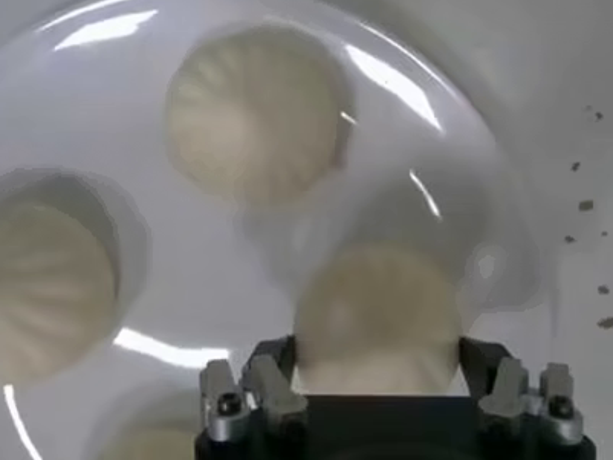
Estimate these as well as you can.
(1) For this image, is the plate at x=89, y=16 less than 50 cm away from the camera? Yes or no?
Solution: Yes
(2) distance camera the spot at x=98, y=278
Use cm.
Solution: 24.5 cm.
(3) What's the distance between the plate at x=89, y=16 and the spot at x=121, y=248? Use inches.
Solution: Estimated: 4.4 in.
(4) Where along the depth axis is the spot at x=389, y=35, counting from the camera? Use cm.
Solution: The camera is 24.1 cm from the spot at x=389, y=35.
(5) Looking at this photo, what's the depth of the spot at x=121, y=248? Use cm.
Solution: It's 26.0 cm away.
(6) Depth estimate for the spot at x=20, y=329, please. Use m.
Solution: The depth is 0.222 m.
